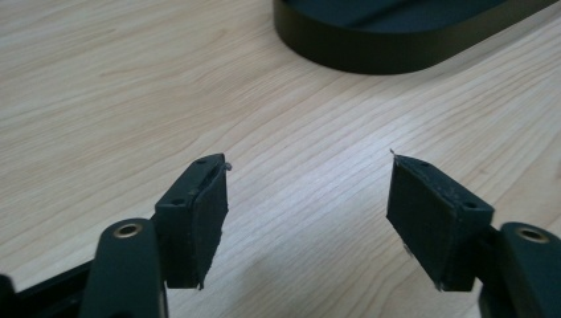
Operator: From where this photo was taken, how far away is the spot at pixel <31, 147>?
Robot: About 16.6 centimetres.
Operator: Is it the spot at pixel <89, 229> or the spot at pixel <183, 35> that's closer to the camera?
Robot: The spot at pixel <89, 229> is in front.
Operator: Tell me how far into the scene the spot at pixel <357, 220> sits, measured from the camera.
Robot: I'd estimate 13.2 centimetres.
Operator: How far is the spot at pixel <53, 107> from me, looking through this camera?
Robot: Its depth is about 18.6 centimetres.
Operator: Please report the distance between the lens and the spot at pixel <172, 227>.
Robot: The depth is 6.9 centimetres.
Operator: Need depth of the spot at pixel <225, 257> from the camera.
Robot: Depth: 12.5 centimetres.
